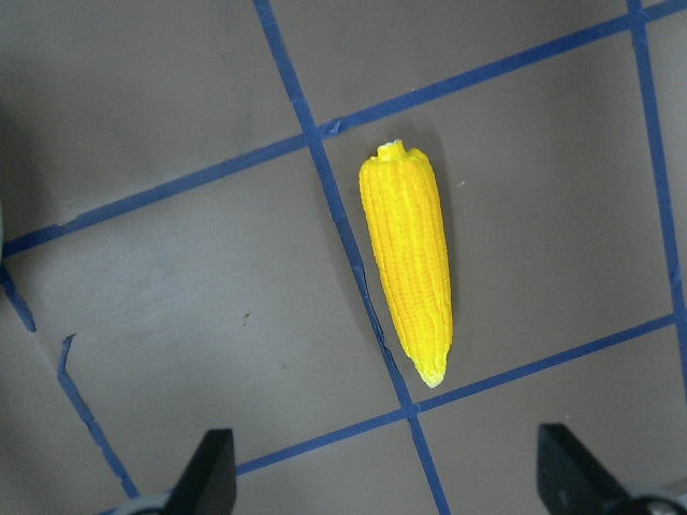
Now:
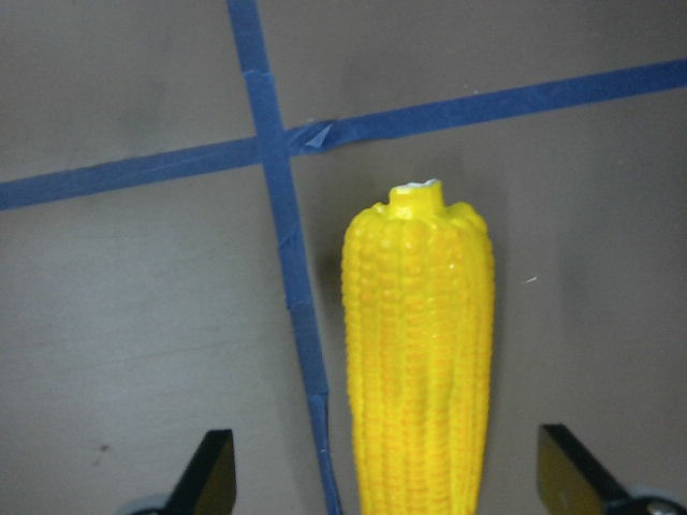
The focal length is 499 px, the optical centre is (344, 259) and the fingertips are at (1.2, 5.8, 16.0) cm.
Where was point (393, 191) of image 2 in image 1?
[379, 148]
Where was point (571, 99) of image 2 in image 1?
[463, 84]
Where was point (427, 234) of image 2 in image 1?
[398, 166]
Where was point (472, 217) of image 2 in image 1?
[420, 154]
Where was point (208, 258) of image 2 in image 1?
[288, 201]
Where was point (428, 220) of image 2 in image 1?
[398, 159]
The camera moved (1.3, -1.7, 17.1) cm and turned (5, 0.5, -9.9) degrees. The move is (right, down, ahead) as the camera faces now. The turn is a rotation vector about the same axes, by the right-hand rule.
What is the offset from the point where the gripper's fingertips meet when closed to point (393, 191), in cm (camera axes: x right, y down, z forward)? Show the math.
Match in image 1: (379, 148)
Lens distortion: small, but the point shifts too little to triangulate reliably
Estimated depth ≈ 16.3 cm
Right of the camera = (x − centre x) × depth / focal length = (393 − 344) × 16.3 / 499 = 1.6 cm
Down from the camera = (y − centre y) × depth / focal length = (191 − 259) × 16.3 / 499 = -2.2 cm
Offset = (right, down, depth) − fingertips = (1.6, -2.2, 16.3) − (1.2, 5.8, 16.0) = (0.4, -8.0, 0.3) cm
Between the fingers? no
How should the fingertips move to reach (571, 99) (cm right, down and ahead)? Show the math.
Match in image 1: (463, 84)
Lens distortion: small
With the camera's turn undone = (463, 84) rotated by (-5, -0.5, 9.9) degrees = (479, 154)
Disparity in x = 479 − 571 = -92 px
Pixels from centre = 479 − 344 = 135 px
Depth = (focal length × move right − pixels from centre × move ahead) / disparity = (499 × 1.3 − 135 × 17.1) / (-92) = (648.7 − 2308.5) / (-92) = -1659.8 / (-92) = 18.0 cm
Right of the camera = (x − centre x) × depth / focal length = (571 − 344) × 18.0 / 499 = 8.2 cm
Down from the camera = (y − centre y) × depth / focal length = (99 − 259) × 18.0 / 499 = -5.8 cm
Offset = (right, down, depth) − fingertips = (8.2, -5.8, 18.0) − (1.2, 5.8, 16.0) = (7.0, -11.6, 2.0) cm
Between the fingers? no
